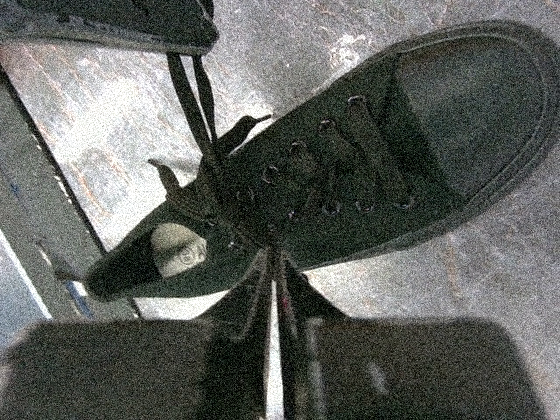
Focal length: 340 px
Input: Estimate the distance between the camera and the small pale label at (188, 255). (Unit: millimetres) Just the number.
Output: 233
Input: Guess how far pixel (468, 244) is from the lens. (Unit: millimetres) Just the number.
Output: 179
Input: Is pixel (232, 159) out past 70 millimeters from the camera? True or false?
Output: true
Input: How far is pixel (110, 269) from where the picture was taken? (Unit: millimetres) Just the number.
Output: 198
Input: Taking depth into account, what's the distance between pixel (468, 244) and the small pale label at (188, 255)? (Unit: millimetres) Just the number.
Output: 171
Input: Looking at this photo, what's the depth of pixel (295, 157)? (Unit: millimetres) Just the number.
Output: 152
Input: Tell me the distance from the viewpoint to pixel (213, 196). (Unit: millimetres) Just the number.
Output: 147
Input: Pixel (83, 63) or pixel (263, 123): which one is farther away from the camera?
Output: pixel (83, 63)
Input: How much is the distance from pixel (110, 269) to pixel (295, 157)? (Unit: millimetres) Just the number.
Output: 129
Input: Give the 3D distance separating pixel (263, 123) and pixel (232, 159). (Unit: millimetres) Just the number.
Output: 51
